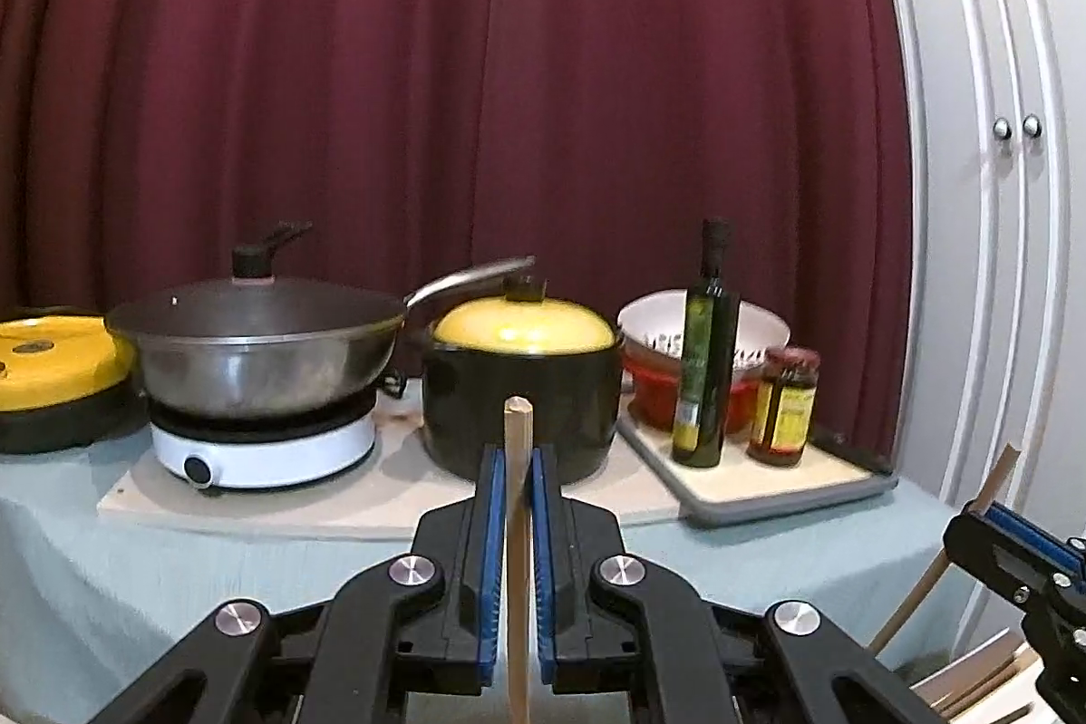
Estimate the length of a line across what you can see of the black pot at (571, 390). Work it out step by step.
Physical size ≈ 20.7 cm
Edges: (422, 396), (617, 412)
Apparent size = sqrt((617 - 422)^2 + (412 - 396)^2) = 196 px
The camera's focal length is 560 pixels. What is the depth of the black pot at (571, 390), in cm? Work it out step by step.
Distance = focal length * physical size / apparent size = 560 * 20.7 / 196 = 59.1 cm
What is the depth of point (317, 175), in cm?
84.3
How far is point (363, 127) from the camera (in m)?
0.831
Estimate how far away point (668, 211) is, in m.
0.939
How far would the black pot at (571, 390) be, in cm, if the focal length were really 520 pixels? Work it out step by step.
Distance = focal length * physical size / apparent size = 520 * 20.7 / 196 = 54.9 cm
